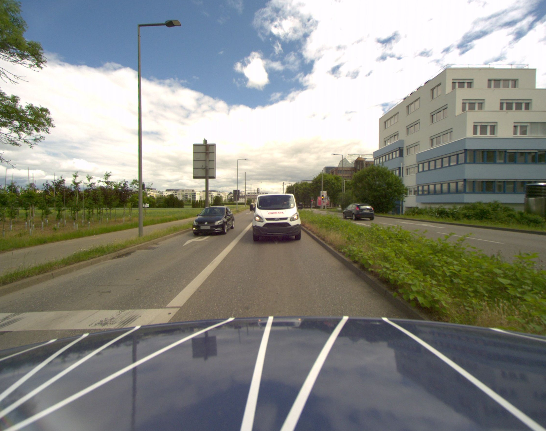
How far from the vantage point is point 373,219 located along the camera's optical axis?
18170mm

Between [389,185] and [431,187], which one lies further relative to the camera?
[431,187]

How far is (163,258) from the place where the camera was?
23.4 feet

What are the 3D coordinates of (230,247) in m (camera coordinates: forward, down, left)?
(8.63, 1.23, 1.65)

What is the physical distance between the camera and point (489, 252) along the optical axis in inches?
279

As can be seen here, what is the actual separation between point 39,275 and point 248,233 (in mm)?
8300

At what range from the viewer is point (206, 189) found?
21397mm

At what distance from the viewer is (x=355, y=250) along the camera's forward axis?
609cm

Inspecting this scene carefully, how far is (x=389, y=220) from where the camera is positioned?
19.4 metres

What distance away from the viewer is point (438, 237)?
10026 mm

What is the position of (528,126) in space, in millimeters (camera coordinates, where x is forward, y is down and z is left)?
(28017, -11284, -32471)

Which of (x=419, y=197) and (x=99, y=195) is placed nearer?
(x=99, y=195)

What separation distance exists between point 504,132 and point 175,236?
39.7 meters

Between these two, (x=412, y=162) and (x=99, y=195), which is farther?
(x=412, y=162)

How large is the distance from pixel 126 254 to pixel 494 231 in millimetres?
16789

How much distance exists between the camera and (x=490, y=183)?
100ft

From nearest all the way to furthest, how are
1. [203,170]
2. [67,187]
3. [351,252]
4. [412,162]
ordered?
[351,252] → [203,170] → [67,187] → [412,162]

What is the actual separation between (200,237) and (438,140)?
41.4 metres

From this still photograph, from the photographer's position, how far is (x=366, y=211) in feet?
56.9

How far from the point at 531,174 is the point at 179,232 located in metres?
40.4

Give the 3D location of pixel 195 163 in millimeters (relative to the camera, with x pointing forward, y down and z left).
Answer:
(21539, -5095, 7656)

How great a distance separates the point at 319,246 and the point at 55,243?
14.5m

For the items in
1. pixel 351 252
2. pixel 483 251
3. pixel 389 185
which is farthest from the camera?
pixel 389 185
